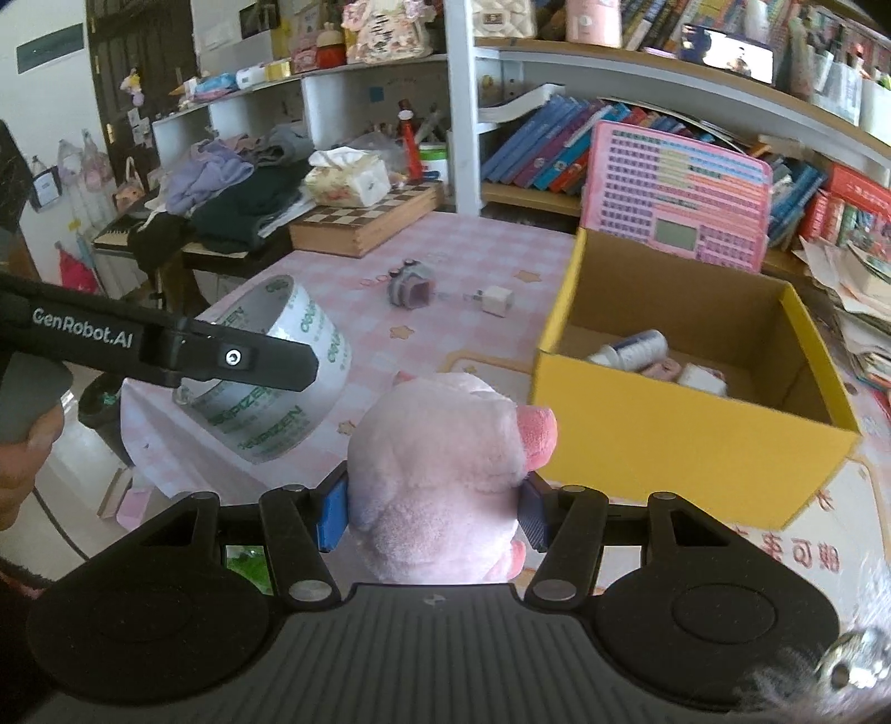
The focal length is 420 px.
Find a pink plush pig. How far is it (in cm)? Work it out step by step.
Position in the image: (440, 458)
Edge pixels: (349, 478), (522, 478)
Size in the image = 522 - 349 = 173 px
Physical size ≈ 5.0 cm
Distance = focal length × physical size / size in the image = 420 × 5.0 / 173 = 12.1 cm
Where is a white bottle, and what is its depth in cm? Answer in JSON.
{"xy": [632, 353], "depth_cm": 36.5}
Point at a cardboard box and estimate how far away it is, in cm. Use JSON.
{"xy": [750, 458], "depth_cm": 20.9}
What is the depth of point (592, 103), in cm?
57.6
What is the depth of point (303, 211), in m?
0.696
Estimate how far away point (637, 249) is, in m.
0.363
